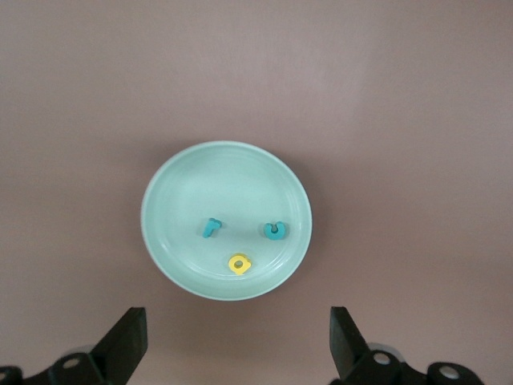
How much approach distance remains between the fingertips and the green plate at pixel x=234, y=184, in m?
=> 0.210 metres ahead.
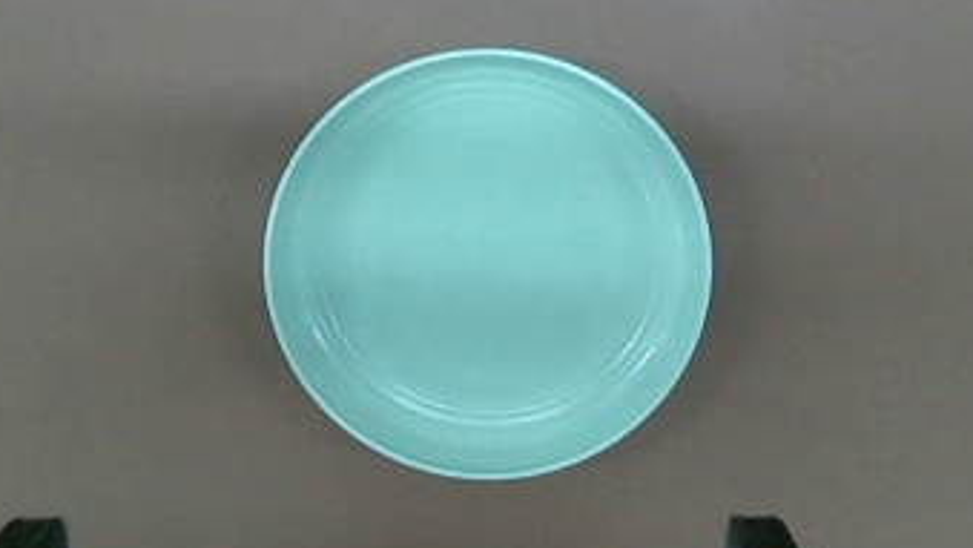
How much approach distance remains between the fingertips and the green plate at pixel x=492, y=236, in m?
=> 0.344 metres ahead.
